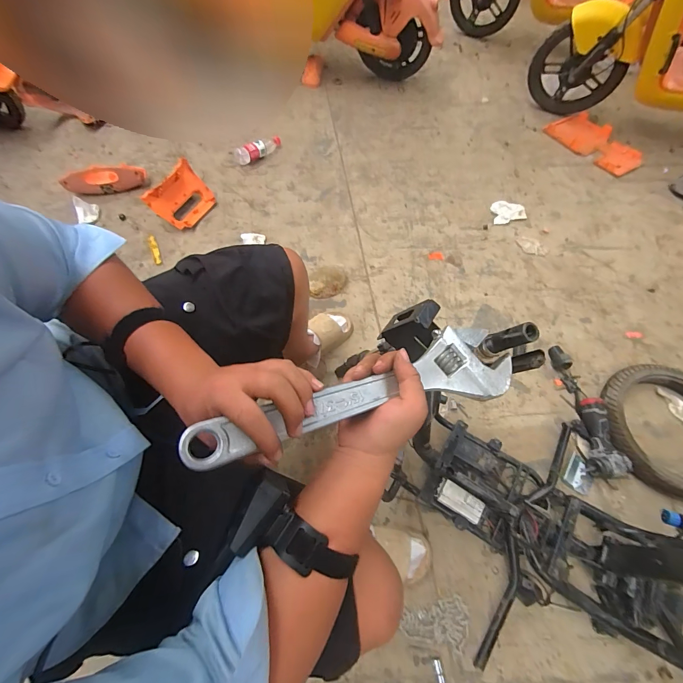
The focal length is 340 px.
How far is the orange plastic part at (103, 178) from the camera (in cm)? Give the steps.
Endpoints: (59, 182), (147, 178)
Physical span: about 34.5 cm
Span in pixels = sqrt((147 - 59)^2 + (182 - 178)^2) = 88 px
Depth = focal length * physical span / span in pixels = 340 * 34.5 / 88 = 133.3 cm
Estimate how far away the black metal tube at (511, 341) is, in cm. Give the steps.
Endpoints: (477, 355), (536, 325)
Physical span: about 8.0 cm
Span in pixels = sqrt((536 - 477)^2 + (355 - 325)^2) = 66 px
Depth = focal length * physical span / span in pixels = 340 * 8.0 / 66 = 41.2 cm
